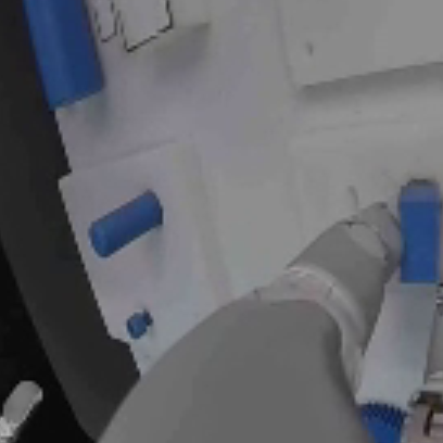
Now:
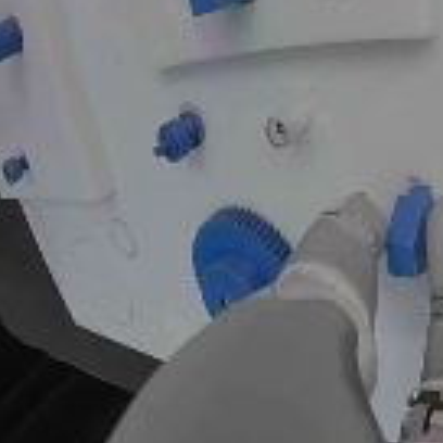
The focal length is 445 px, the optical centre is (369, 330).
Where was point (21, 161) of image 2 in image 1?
[145, 317]
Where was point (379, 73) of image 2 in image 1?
out of view
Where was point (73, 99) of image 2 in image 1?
[216, 282]
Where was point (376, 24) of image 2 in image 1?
out of view
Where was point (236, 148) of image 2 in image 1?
[396, 361]
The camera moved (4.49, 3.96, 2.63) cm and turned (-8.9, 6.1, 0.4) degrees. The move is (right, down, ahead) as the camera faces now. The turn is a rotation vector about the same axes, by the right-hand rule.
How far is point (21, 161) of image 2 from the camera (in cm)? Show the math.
In image 1: (145, 317)
Lens distortion: too large to triangulate
Depth by eye ~ 21.2 cm
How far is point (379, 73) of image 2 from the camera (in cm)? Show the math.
In image 1: out of view, so can't triangulate
Depth by eye ~ 12.9 cm
